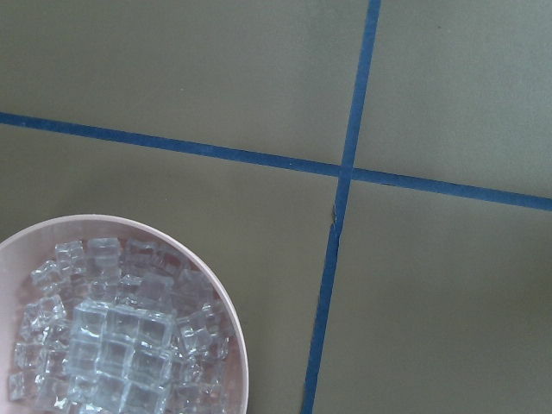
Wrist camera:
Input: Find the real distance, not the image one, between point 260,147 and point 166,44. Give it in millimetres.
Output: 125
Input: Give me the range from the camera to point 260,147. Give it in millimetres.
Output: 344
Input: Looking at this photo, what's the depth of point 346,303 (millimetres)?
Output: 334
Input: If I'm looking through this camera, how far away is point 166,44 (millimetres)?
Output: 354
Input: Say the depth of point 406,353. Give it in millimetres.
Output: 329
